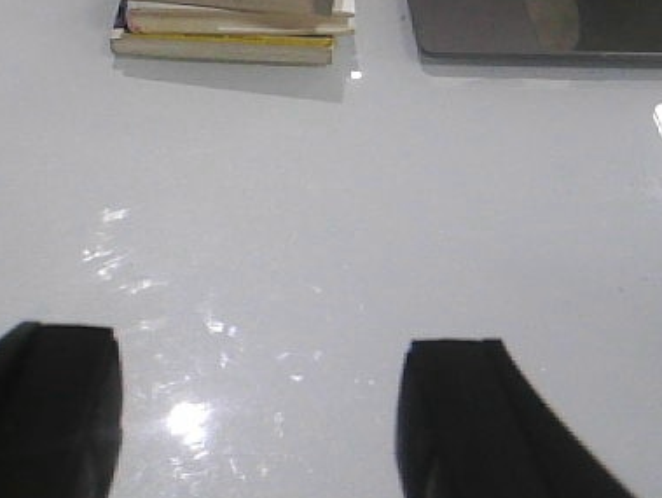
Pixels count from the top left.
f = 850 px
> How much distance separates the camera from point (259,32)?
57.3 cm
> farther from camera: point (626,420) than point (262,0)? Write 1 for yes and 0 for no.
0
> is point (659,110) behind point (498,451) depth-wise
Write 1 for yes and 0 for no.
1
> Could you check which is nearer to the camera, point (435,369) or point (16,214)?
point (435,369)
